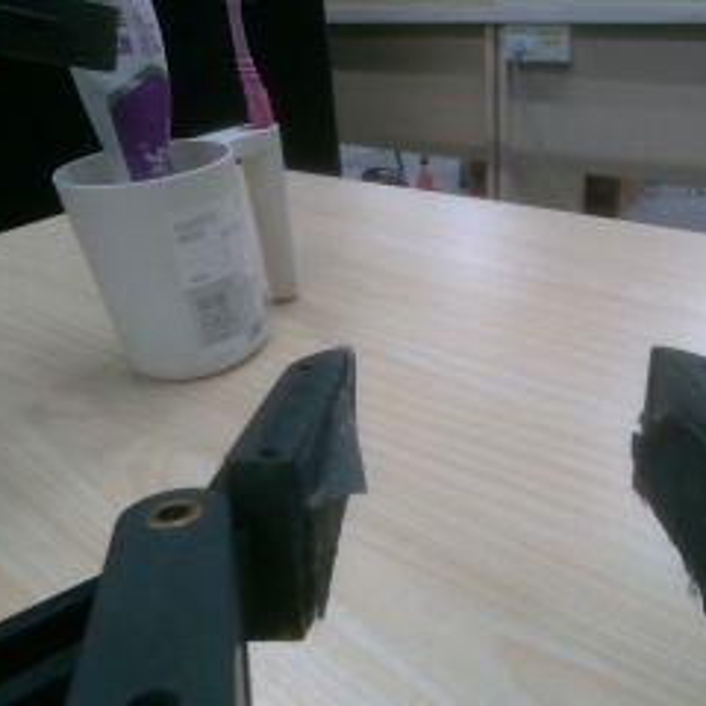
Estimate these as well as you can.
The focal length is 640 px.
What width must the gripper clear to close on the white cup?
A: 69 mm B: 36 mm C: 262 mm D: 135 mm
A: 69 mm
